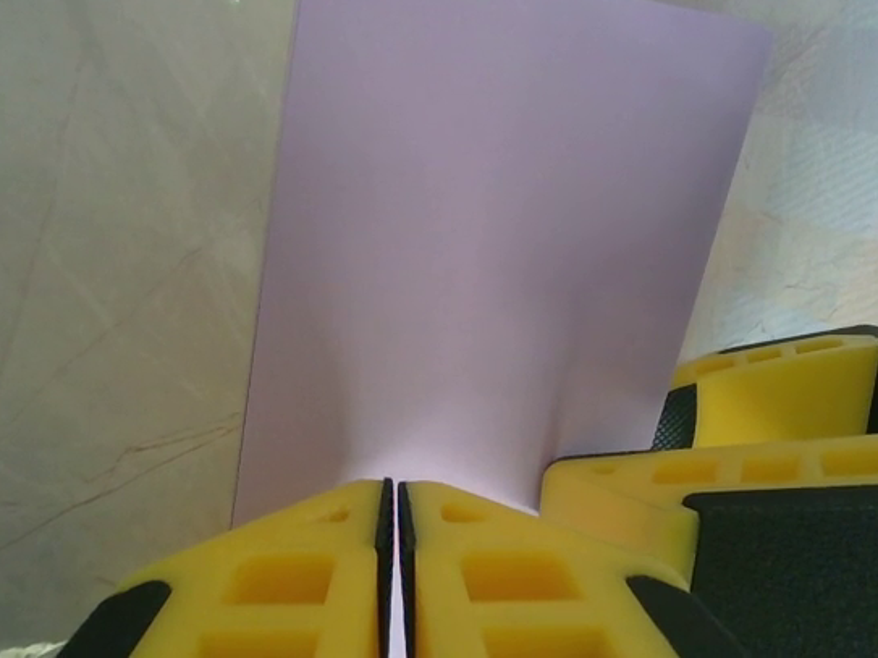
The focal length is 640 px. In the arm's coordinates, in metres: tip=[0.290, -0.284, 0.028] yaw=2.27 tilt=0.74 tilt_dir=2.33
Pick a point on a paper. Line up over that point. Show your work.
Paper: pixel (497, 240)
Where the gripper would land: (356, 480)
Gap right in the picture ≈ 0.028 m
Gap up in the picture ≈ 0.034 m
Picture right, in the arm's axes = (cos(yaw), sin(yaw)) = (cos(2.27), sin(2.27)) = (-0.644, 0.765)
Picture up, in the arm's axes = (-sin(yaw), cos(yaw)) = (-0.765, -0.644)
Move = gap right × picture right + gap up × picture up = 0.028 × (-0.644, 0.765) + 0.034 × (-0.765, -0.644) = (-0.044, 0.000) m
Goal = tip + move = (0.290, -0.284) + (-0.044, 0.000) = (0.246, -0.284) m
Length of the move = √((-0.044)² + 0.000²) = 0.044 m
Lined up before the move (within 0.02 m)? 0.044 ≥ 0.02, so no
